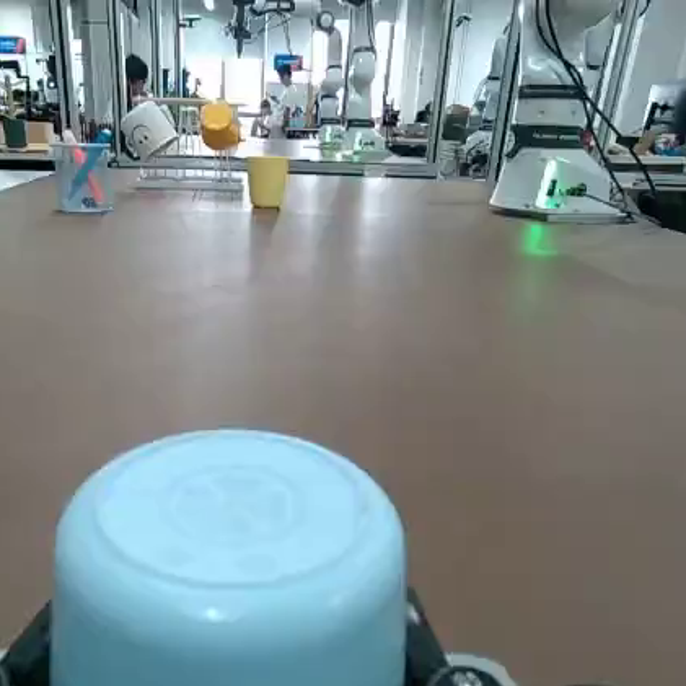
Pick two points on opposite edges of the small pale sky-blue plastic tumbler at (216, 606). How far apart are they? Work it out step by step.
Real span ~ 5.5 cm
Opposite edges: (54, 606), (404, 606)
Span in the image = 404 - 54 = 350 px
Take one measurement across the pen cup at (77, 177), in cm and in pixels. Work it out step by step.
Real span ~ 7.7 cm
Opposite edges: (57, 179), (107, 176)
Span in the image = sqrt((107 - 57)**2 + (179 - 176)**2) = 50 px
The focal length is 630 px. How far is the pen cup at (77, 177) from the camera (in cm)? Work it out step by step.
Distance = focal length * real span / span in the image = 630 * 7.7 / 50 = 97.0 cm
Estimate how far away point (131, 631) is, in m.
0.088
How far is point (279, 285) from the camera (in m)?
0.586
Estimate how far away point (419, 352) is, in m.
0.431
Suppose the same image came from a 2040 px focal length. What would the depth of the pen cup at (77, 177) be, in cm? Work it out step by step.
Distance = focal length * real span / span in the image = 2040 * 7.7 / 50 = 314.2 cm
